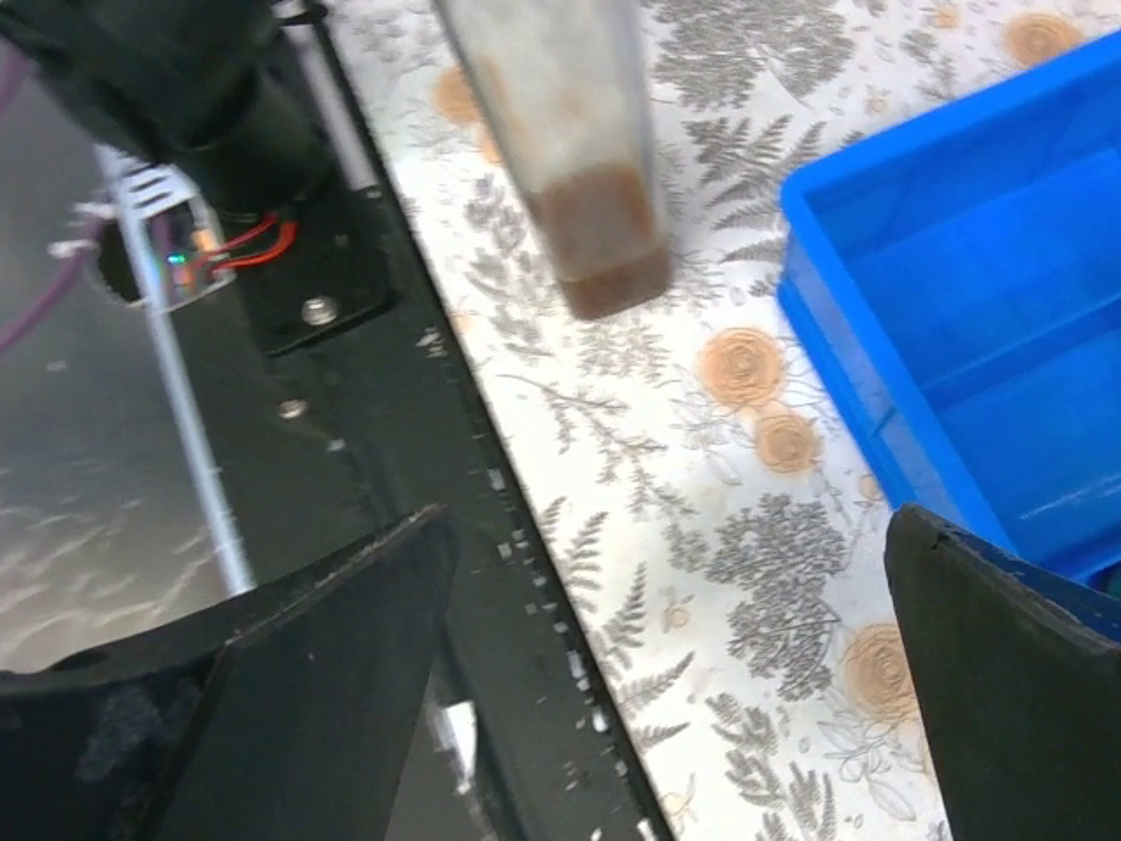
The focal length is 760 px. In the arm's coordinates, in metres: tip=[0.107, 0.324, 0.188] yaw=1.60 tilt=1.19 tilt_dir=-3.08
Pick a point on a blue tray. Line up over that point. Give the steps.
Blue tray: pixel (1016, 232)
Spot straight below the gripper: (700, 605)
Offset right in the picture ≈ 0.152 m
Offset up in the picture ≈ 0.171 m
Picture right, in the arm's axes = (cos(yaw), sin(yaw)) = (cos(1.60), sin(1.60)) = (-0.029, 1.000)
Picture up, in the arm's axes = (-sin(yaw), cos(yaw)) = (-1.000, -0.029)
Move = offset right · picture right + offset up · picture up = 0.152 · (-0.029, 1.000) + 0.171 · (-1.000, -0.029) = (-0.175, 0.147) m
Target = tip + move = (0.107, 0.324) + (-0.175, 0.147) = (-0.068, 0.471) m
Distance to move = √((-0.175)² + 0.147²) = 0.229 m
Lined up to begin with (within 0.02 m)? 0.229 ≥ 0.02, so no
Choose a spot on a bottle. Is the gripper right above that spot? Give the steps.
Bottle: pixel (547, 51)
Spot straight below the gripper: (700, 605)
Offset right in the picture ≈ -0.035 m
Offset up in the picture ≈ 0.133 m
Picture right, in the arm's axes = (cos(yaw), sin(yaw)) = (cos(1.60), sin(1.60)) = (-0.029, 1.000)
Picture up, in the arm's axes = (-sin(yaw), cos(yaw)) = (-1.000, -0.029)
Move = offset right · picture right + offset up · picture up = -0.035 · (-0.029, 1.000) + 0.133 · (-1.000, -0.029) = (-0.132, -0.039) m
Target = tip + move = (0.107, 0.324) + (-0.132, -0.039) = (-0.025, 0.285) m
Distance to move = √((-0.132)² + (-0.039)²) = 0.138 m
Lined up (within 0.02 m)? 0.138 ≥ 0.02, so no
